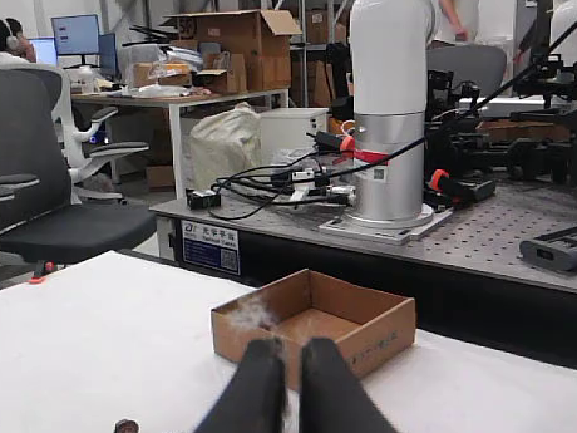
How far back from the lens is the spot at pixel <492, 186>, in m?
1.0 meters
Can you tell me which is farther away, the spot at pixel <83, 45> or the spot at pixel <496, 10>?
the spot at pixel <83, 45>
The spot at pixel <169, 296> — depth, in m?
0.8 meters
Is the spot at pixel <462, 60> farther from the camera than the spot at pixel <191, 114>, or is it the other way around?
the spot at pixel <191, 114>
Say the depth of the spot at pixel <168, 104>. (Unit: m)
3.5 meters
